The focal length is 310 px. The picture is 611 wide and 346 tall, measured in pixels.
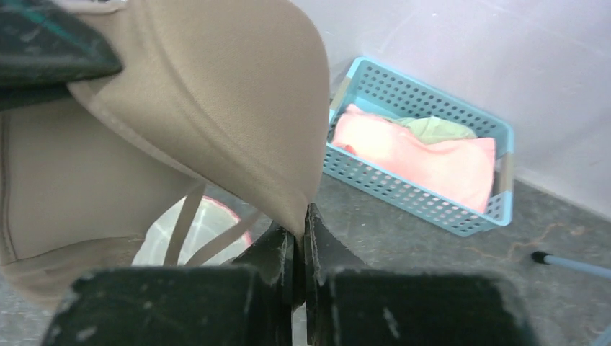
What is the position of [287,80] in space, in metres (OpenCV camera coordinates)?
(-0.007, -0.038, 0.125)

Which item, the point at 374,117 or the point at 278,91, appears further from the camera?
the point at 374,117

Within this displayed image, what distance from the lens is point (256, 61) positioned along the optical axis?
115 millimetres

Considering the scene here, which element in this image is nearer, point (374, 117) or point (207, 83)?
point (207, 83)

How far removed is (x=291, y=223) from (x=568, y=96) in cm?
55.5

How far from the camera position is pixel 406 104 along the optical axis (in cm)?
57.1

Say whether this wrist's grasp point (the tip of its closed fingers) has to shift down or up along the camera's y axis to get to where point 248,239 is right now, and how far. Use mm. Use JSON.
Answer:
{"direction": "down", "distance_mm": 73}

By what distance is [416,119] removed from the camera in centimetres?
55.3

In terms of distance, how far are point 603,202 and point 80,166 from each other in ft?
2.644

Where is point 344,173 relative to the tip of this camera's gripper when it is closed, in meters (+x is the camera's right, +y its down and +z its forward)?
(0.064, -0.018, 0.329)

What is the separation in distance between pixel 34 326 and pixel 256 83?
0.402 m

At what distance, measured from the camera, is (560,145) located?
0.531m

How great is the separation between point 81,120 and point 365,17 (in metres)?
0.472

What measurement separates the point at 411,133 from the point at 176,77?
19.64 inches

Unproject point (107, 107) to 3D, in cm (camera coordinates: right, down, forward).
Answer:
(-5.7, -1.9, 9.0)

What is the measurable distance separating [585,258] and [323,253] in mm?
662

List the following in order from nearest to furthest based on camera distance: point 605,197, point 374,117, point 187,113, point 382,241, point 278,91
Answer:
1. point 187,113
2. point 278,91
3. point 382,241
4. point 374,117
5. point 605,197

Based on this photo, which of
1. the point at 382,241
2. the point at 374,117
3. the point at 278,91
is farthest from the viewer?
the point at 374,117

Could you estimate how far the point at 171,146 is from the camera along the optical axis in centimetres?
9.8

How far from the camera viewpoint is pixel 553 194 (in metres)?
0.588

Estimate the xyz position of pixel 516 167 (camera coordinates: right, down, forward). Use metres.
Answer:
(0.408, -0.012, 0.592)

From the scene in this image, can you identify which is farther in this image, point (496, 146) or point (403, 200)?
point (496, 146)

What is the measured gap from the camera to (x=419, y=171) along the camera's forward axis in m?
0.502

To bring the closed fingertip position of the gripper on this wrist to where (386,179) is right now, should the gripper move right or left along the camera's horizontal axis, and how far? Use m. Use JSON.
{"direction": "right", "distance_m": 0.119}

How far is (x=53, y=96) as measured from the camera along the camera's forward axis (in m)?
0.087

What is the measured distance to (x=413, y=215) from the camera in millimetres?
500

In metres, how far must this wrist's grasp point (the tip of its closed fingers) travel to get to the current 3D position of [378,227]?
0.353
